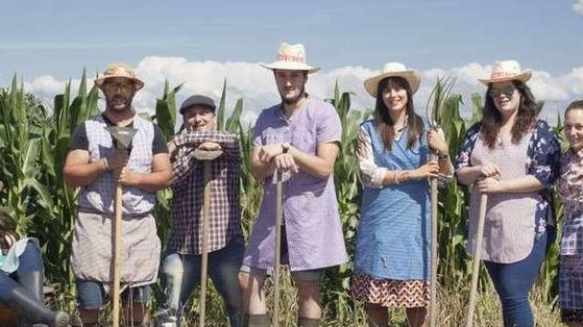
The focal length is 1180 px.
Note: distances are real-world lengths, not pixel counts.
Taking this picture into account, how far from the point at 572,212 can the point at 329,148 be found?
140 cm

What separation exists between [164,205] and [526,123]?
291 centimetres

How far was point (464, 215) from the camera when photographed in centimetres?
845

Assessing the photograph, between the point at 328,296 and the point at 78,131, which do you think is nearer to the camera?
the point at 78,131

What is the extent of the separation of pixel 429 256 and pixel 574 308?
0.86 meters

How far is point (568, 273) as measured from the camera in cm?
672

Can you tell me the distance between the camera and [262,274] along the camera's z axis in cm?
694

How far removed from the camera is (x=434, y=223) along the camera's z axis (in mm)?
6546

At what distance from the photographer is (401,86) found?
266 inches

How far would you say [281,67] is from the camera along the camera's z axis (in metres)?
6.77

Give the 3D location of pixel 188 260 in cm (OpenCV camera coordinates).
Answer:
(-63, 60, 720)

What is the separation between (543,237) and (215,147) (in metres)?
1.93

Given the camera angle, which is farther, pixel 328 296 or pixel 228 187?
pixel 328 296

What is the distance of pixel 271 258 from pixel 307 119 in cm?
83

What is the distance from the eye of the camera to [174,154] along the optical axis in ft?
23.3

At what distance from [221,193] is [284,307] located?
1394mm

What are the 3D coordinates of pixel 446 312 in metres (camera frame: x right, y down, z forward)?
(1.06, 1.02, 8.10)

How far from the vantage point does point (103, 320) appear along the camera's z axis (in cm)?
779

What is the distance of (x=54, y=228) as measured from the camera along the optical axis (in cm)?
843

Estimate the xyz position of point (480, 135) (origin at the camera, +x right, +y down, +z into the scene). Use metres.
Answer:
(1.06, -0.16, 6.70)

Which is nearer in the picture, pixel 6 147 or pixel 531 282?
pixel 531 282
